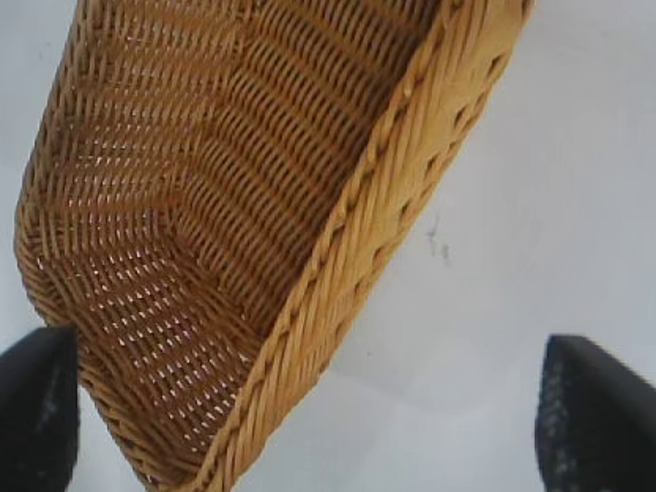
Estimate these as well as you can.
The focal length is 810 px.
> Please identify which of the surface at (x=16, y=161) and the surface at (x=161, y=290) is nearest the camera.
The surface at (x=161, y=290) is nearer.
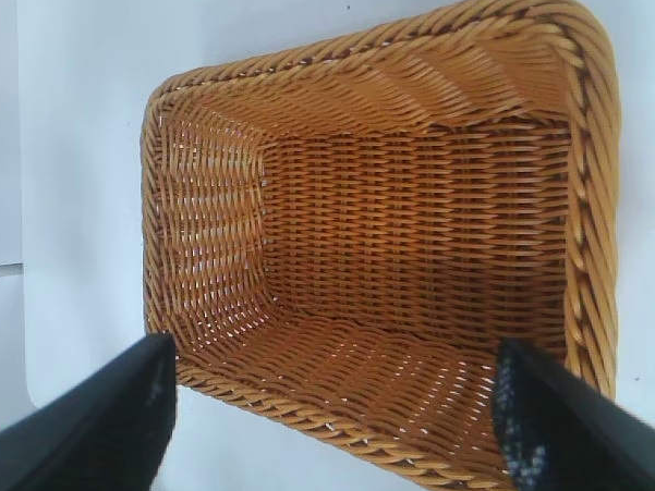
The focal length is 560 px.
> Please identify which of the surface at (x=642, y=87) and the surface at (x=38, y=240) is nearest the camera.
The surface at (x=642, y=87) is nearer.
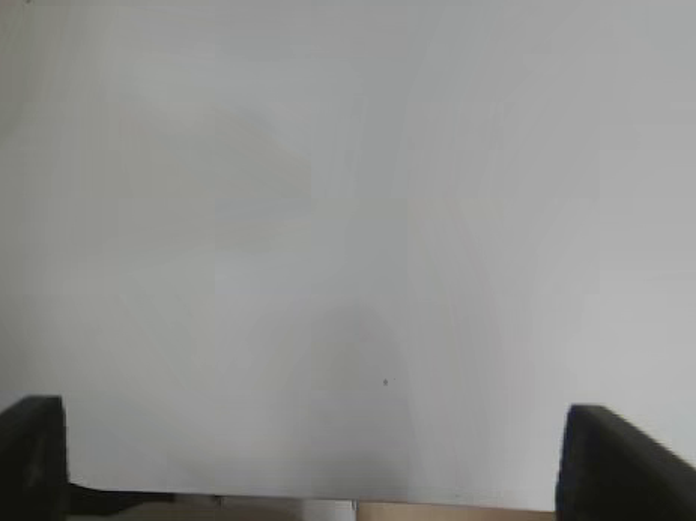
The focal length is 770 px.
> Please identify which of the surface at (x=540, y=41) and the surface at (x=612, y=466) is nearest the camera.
The surface at (x=612, y=466) is nearer.
